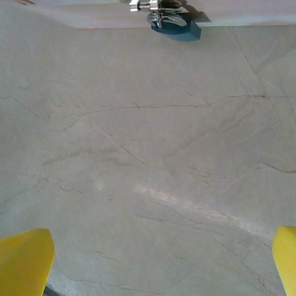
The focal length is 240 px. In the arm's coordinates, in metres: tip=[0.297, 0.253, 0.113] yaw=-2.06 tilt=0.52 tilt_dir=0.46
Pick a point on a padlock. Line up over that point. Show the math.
Padlock: at (176, 27)
Spot straight below the gripper: (218, 174)
Gap right in the picture ≈ -0.016 m
Gap up in the picture ≈ 0.094 m
Picture right, in the arm's axes = (cos(yaw), sin(yaw)) = (cos(-2.06), sin(-2.06)) = (-0.470, -0.883)
Picture up, in the arm's axes = (-sin(yaw), cos(yaw)) = (0.883, -0.470)
Move = gap right × picture right + gap up × picture up = -0.016 × (-0.470, -0.883) + 0.094 × (0.883, -0.470) = (0.091, -0.030) m
Target = tip + move = (0.297, 0.253) + (0.091, -0.030) = (0.388, 0.223) m
Distance to move = √(0.091² + (-0.030)²) = 0.096 m
Already lined up (within 0.02 m)? 0.096 ≥ 0.02, so no
